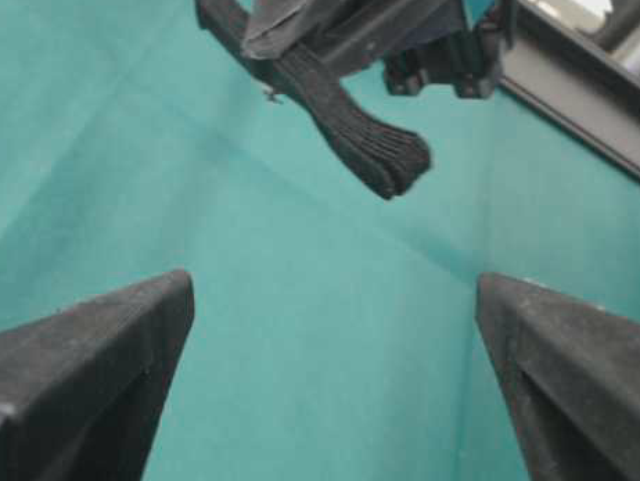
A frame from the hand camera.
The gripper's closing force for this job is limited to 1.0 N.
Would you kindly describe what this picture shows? Two dark gripper fingers reach in from the lower corners over a creased green surface, with a black ribbed strip and other dark parts near the top and a grey rail at the upper right.
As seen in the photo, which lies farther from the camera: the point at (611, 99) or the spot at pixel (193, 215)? the point at (611, 99)
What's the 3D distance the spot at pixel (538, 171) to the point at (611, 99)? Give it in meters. 0.22 m
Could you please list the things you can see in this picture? Dark gripper fingers, black ribbed strip, dark hardware, green surface, grey rail
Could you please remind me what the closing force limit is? The closing force limit is 1.0 N.
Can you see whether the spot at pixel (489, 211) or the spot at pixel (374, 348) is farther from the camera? the spot at pixel (489, 211)
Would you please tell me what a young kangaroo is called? A young kangaroo is called a joey.
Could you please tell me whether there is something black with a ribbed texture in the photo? Yes, there is a black ribbed object near the top of the photo.
